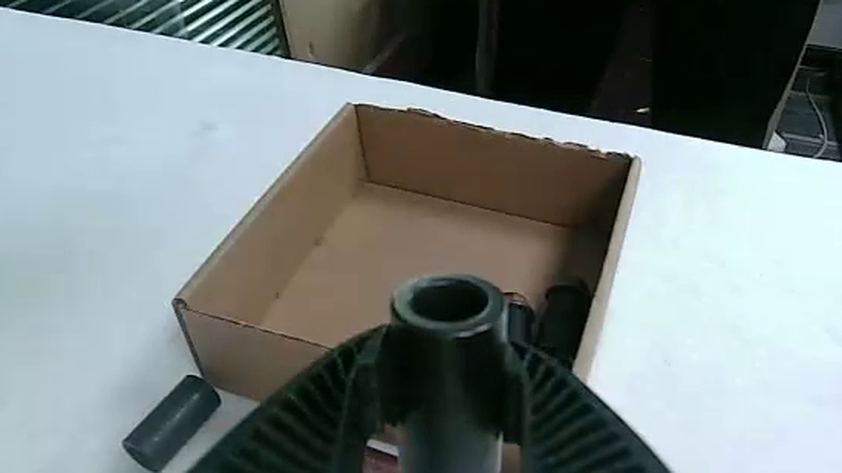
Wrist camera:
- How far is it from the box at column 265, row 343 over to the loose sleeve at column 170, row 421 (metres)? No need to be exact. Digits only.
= 0.05
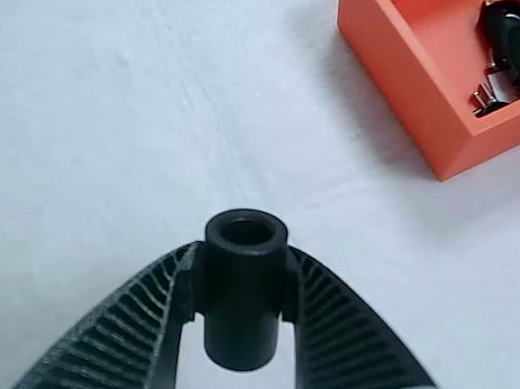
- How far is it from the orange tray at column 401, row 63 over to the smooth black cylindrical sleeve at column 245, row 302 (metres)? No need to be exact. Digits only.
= 0.14
